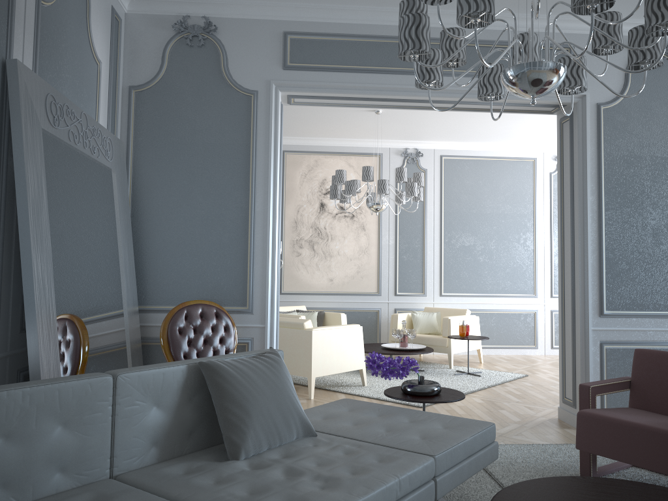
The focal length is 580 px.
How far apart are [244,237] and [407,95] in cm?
143

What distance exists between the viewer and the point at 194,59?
12.3 ft

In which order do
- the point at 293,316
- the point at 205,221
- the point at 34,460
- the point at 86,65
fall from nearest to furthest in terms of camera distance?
the point at 34,460 → the point at 86,65 → the point at 205,221 → the point at 293,316

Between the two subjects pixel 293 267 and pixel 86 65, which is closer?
pixel 86 65

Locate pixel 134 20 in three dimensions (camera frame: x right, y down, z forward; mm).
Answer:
(-1287, -1420, 3736)

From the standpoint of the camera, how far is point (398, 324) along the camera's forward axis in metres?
6.72

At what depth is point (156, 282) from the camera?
12.0ft

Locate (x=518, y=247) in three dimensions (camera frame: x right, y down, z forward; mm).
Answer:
(2419, 94, 7567)

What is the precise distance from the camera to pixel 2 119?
220 centimetres

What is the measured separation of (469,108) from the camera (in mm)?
4099

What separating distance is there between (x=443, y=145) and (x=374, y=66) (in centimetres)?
392

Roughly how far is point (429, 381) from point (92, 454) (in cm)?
177

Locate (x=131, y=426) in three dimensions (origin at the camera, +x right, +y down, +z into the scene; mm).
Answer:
(-639, 589, 1825)

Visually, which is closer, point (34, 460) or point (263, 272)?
point (34, 460)

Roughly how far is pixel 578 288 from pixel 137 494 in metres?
3.16

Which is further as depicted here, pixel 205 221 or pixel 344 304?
pixel 344 304

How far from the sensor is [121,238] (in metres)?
3.35

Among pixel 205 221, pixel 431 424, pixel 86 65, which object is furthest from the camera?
pixel 205 221

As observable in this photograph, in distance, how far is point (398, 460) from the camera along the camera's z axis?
1941mm

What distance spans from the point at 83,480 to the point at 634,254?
11.7 ft

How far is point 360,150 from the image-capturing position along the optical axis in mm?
7496

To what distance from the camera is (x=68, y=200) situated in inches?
103

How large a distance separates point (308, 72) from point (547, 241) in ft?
16.2
